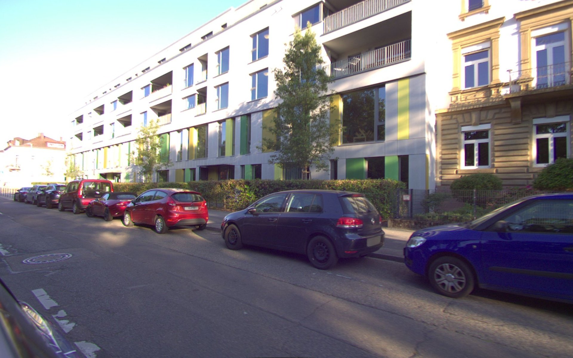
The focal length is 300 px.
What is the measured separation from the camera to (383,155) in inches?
605

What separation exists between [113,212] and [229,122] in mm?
12906

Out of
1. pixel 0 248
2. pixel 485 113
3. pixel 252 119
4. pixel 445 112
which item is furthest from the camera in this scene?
pixel 252 119

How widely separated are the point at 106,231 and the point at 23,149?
72.8 m

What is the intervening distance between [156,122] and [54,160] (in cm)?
5192

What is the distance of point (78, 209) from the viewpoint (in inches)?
620

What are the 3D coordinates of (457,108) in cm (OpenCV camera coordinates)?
(853, -328, 1451)

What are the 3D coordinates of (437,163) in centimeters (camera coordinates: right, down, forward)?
(792, -72, 1522)

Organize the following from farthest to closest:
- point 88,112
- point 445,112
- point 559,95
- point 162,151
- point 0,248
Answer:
point 88,112
point 162,151
point 445,112
point 559,95
point 0,248

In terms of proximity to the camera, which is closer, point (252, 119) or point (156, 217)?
point (156, 217)

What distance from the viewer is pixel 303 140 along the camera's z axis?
531 inches

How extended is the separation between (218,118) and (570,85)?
2084 cm

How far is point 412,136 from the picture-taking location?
47.2 feet

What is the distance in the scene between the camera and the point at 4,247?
6.97 metres

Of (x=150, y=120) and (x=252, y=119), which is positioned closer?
(x=252, y=119)

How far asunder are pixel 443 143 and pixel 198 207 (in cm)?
1238

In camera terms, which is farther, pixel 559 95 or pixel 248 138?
pixel 248 138

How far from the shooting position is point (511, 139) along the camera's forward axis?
13.2 m

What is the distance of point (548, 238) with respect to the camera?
3.49 m

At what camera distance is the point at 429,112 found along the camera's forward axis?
1450 cm

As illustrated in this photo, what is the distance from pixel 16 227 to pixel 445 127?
18.6m

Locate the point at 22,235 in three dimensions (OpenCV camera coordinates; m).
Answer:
(-7.51, 1.62, 8.61)

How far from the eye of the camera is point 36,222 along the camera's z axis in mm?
12144
